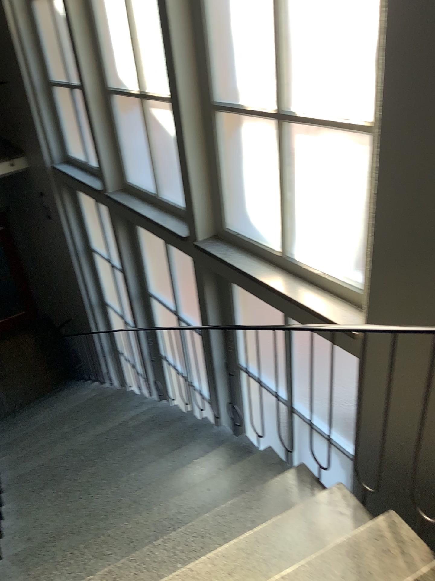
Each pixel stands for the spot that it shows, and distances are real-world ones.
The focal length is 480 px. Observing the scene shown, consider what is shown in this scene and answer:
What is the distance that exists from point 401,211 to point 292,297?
98 centimetres

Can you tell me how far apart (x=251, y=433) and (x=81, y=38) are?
11.5ft

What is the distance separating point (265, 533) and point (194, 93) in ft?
8.24

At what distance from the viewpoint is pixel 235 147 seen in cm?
303

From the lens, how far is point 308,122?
7.81 feet

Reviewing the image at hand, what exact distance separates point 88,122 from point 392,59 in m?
3.41

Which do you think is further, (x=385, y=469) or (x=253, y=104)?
(x=253, y=104)

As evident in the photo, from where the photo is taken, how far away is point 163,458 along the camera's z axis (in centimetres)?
335

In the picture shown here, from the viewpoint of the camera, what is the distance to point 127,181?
14.8 feet

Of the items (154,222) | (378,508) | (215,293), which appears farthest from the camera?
(154,222)

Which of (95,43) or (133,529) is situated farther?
(95,43)

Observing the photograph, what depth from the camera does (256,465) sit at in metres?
2.84

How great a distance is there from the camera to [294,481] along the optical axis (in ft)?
8.15

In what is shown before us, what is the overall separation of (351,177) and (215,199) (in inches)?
49.3

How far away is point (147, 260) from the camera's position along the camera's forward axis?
4.73 metres

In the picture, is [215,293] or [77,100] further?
[77,100]

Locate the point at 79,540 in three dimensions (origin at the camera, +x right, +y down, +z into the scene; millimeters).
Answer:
(-745, 1343, 2584)

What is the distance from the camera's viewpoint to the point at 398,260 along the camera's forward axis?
6.30 feet

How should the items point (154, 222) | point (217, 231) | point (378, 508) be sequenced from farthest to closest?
point (154, 222), point (217, 231), point (378, 508)

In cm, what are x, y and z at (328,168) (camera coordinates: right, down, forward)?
(55, -60, 239)

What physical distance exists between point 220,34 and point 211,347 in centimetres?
221

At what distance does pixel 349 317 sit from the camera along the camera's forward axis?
2.45 m

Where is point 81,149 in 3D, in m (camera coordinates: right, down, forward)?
(-1.33, -1.35, 4.69)
